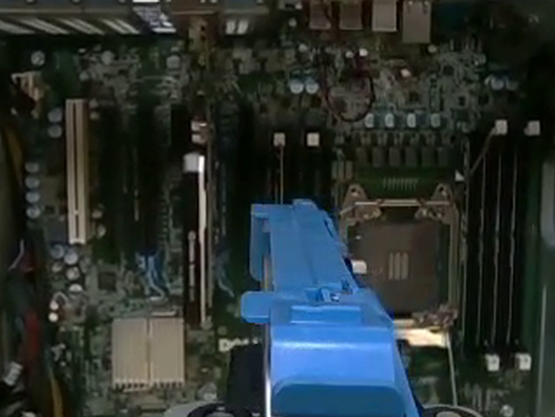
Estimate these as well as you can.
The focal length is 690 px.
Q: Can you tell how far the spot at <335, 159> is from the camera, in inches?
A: 16.9
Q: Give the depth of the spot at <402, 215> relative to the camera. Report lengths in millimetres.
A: 436
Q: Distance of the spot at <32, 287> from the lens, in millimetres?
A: 372
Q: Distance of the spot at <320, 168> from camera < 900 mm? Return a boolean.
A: true
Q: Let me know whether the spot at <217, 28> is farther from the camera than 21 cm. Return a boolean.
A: true
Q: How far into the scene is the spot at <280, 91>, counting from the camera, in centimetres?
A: 42.3
